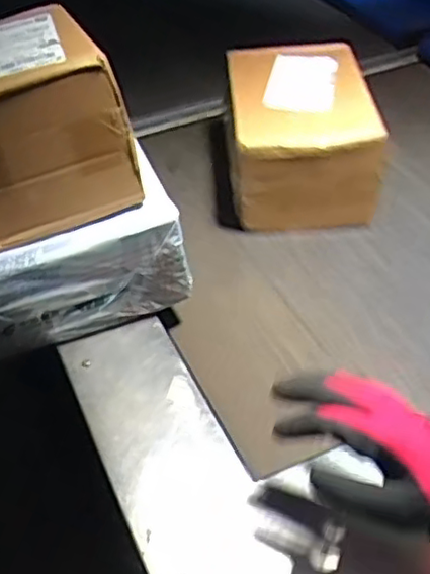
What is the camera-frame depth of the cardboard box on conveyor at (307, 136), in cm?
84.2
